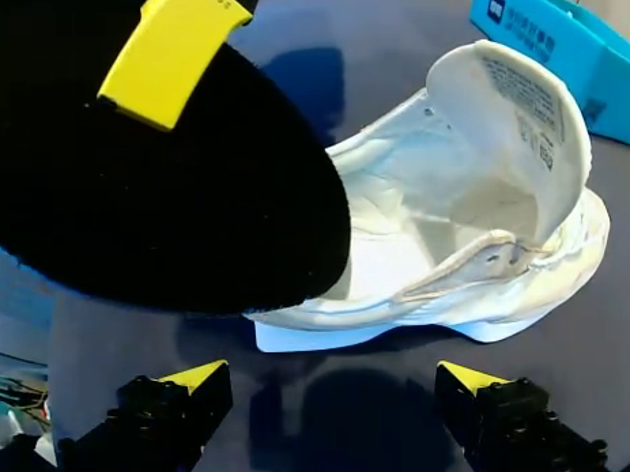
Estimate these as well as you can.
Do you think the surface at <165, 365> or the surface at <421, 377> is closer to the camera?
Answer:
The surface at <421, 377>.
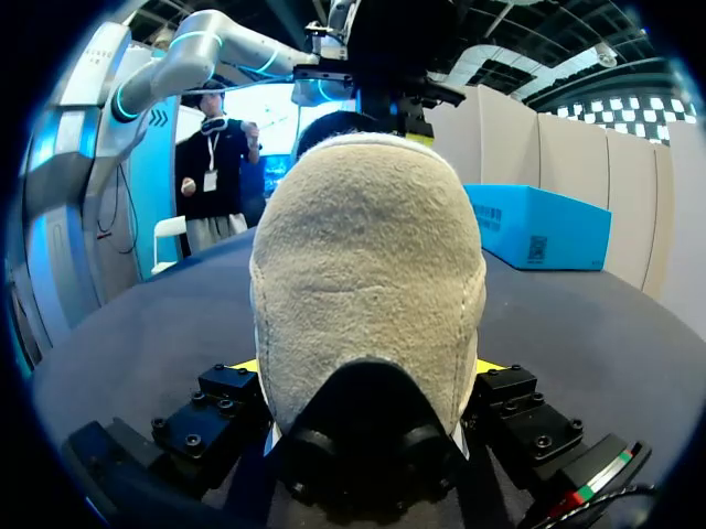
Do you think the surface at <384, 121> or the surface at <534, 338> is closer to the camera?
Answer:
The surface at <384, 121>.
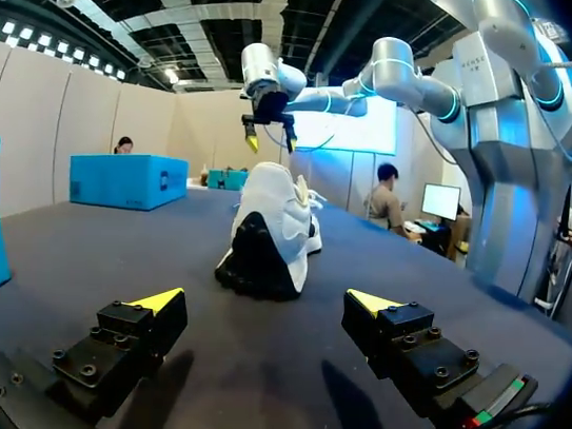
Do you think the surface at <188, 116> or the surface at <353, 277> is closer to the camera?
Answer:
The surface at <353, 277>.
